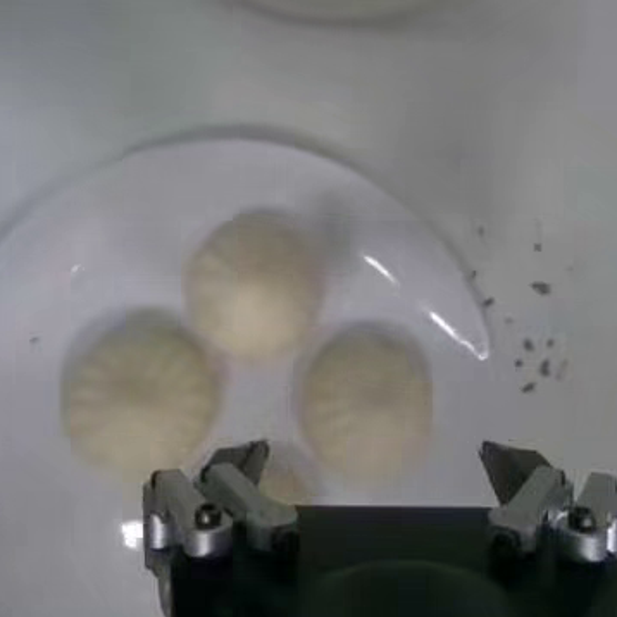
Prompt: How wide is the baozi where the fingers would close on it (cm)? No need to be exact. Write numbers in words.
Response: Eight centimetres.

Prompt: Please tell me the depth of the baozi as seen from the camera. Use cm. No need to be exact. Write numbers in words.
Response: Thirty-three centimetres.

